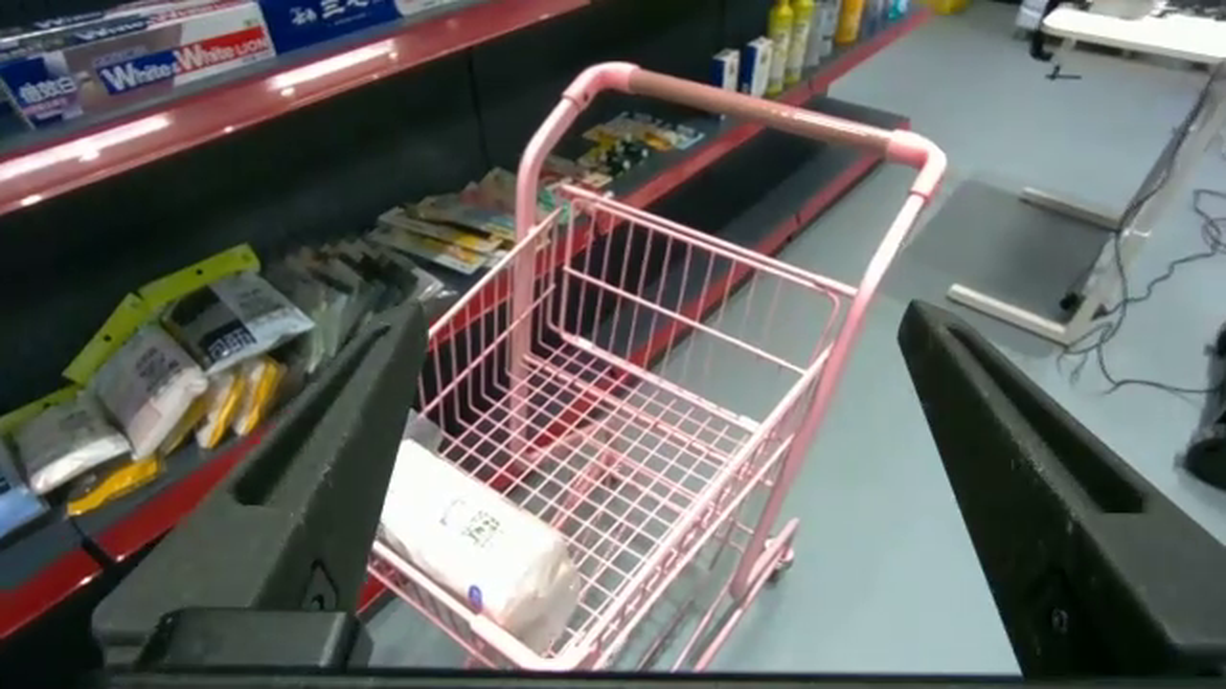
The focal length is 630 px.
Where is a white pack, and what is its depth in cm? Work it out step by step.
Pixel: (470, 546)
Edge pixels: (447, 587), (506, 500)
Size in pixels = √((506 - 447)² + (587 - 500)²) = 105 px
Real size ≈ 7.3 cm
Distance from the camera = focal length × real size / size in pixels = 630 × 7.3 / 105 = 43.8 cm
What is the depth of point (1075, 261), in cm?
192.0
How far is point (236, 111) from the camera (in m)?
0.646
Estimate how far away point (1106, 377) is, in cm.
157.6
